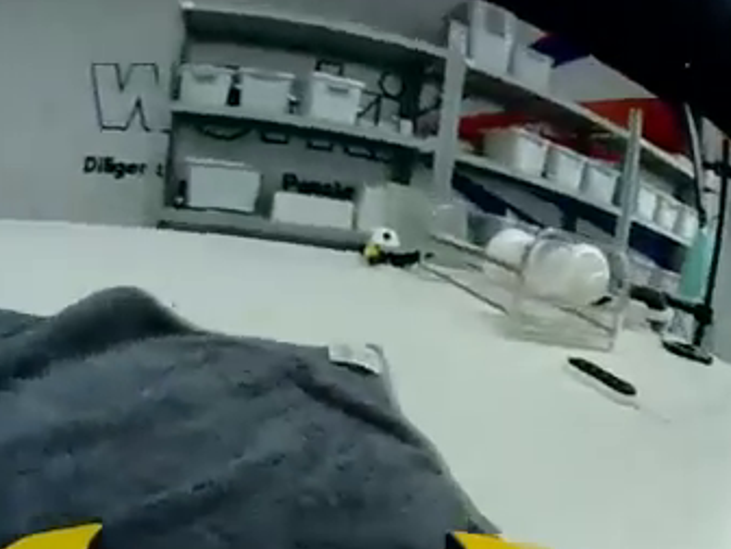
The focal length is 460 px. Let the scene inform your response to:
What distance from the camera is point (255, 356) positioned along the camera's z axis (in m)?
0.395

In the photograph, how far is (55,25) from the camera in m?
2.153

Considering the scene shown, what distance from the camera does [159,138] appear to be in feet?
8.526

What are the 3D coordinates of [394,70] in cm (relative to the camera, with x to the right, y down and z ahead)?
(26.0, -141.3, 299.6)

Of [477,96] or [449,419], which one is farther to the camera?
[477,96]

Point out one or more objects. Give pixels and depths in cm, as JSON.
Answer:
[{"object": "table stand shelves", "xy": [342, 144], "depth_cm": 296.3}]

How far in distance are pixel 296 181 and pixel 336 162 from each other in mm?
292

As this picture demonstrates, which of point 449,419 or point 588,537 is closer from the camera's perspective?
point 588,537

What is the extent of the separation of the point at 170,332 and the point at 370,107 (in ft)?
9.306

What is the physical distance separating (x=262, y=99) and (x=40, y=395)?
2332 millimetres

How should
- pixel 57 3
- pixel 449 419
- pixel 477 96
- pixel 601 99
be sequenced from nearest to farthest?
1. pixel 449 419
2. pixel 57 3
3. pixel 477 96
4. pixel 601 99

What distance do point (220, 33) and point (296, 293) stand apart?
242.6cm

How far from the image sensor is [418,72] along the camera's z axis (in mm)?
2951

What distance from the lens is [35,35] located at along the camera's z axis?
2.108 meters

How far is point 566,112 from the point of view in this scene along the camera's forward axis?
9.492 feet

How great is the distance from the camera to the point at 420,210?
2.294 m

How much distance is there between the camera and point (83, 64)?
231.1 cm

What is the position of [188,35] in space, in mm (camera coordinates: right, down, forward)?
(-1027, -1553, 2486)
